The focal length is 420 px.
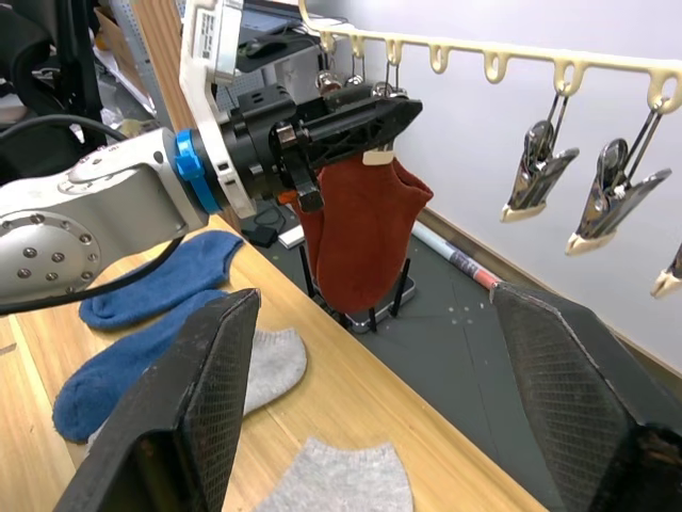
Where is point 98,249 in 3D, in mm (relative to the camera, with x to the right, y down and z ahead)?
(-133, -2, 226)

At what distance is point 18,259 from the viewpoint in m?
0.206

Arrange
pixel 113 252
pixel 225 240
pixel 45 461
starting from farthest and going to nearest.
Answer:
pixel 225 240, pixel 45 461, pixel 113 252

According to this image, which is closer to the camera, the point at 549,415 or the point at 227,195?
the point at 549,415

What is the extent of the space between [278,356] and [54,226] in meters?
0.240

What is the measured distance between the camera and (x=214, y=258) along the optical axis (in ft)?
1.623

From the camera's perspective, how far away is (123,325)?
0.449 metres

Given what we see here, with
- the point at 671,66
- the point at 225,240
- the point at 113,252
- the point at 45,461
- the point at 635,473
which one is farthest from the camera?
the point at 225,240

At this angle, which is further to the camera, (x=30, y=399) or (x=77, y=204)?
(x=30, y=399)

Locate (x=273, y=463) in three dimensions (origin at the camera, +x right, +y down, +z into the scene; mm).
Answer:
(-56, 174, 342)

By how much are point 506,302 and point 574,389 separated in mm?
32

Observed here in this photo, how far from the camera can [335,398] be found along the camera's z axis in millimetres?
378

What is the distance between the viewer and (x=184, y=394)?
0.205ft

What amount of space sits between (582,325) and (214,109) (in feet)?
0.705

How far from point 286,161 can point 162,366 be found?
0.601ft

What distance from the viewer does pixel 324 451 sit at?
342 millimetres

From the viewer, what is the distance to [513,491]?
1.040 ft

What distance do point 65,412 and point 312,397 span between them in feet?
0.703

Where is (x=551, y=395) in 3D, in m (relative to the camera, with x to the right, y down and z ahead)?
(0.039, 0.026, 0.076)

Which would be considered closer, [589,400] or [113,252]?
[589,400]

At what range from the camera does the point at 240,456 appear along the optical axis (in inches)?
13.69

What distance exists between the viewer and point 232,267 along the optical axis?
49.4 centimetres

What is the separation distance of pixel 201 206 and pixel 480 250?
3.469 feet
